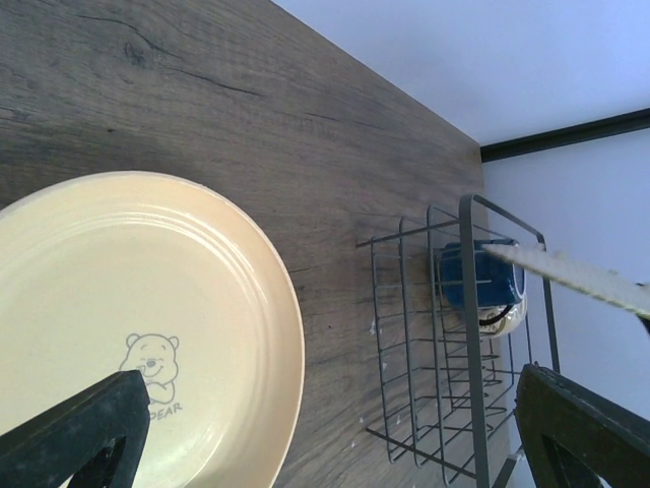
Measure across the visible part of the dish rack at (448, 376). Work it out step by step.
True size ≈ 21.7 cm
Opposite edges: (428, 461), (454, 216)
Apparent size = √((454 - 428)² + (461 - 216)²) = 246 px
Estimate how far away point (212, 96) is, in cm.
26.5
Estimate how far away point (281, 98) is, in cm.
32.3
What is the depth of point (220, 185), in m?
0.263
